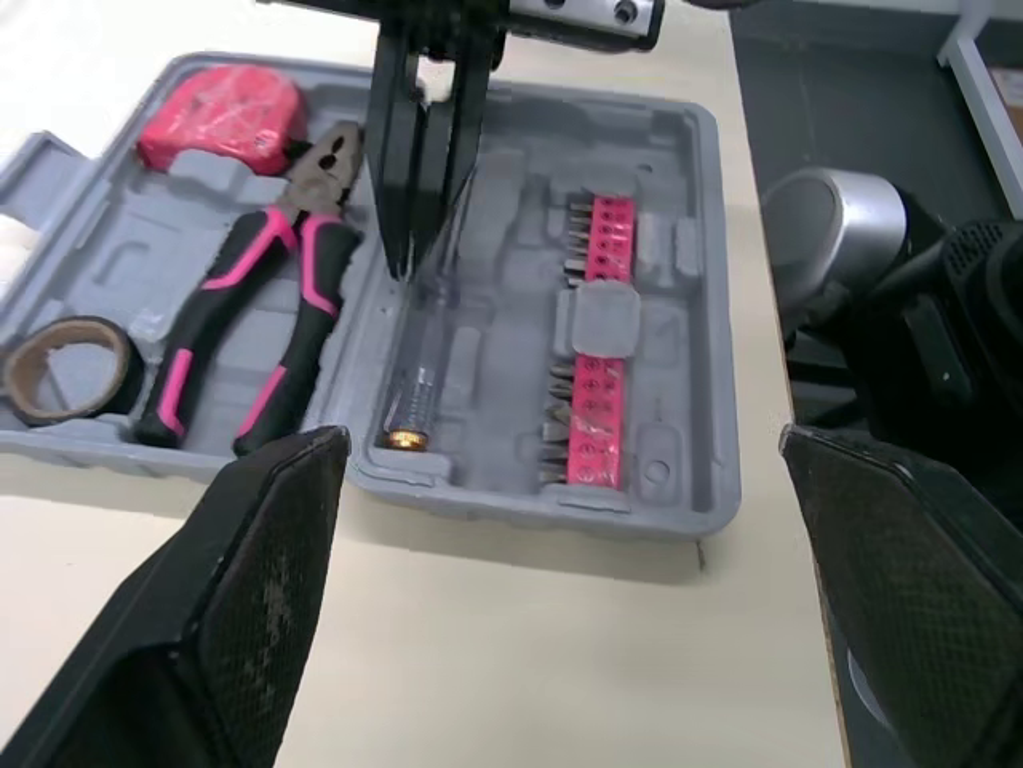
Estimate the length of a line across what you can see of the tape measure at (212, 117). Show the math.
True size ≈ 6.0 cm
Edges: (154, 115), (305, 122)
Size in the image = √((305 − 154)² + (122 − 115)²) = 151 px
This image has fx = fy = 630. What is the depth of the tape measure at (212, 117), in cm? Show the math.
Depth = focal length × true size ÷ size in the image = 630 × 6.0 ÷ 151 = 25.0 cm
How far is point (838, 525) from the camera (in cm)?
8.5
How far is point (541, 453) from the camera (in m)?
0.200
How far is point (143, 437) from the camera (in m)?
0.187
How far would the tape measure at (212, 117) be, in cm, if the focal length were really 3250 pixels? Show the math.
Depth = focal length × true size ÷ size in the image = 3250 × 6.0 ÷ 151 = 129.1 cm
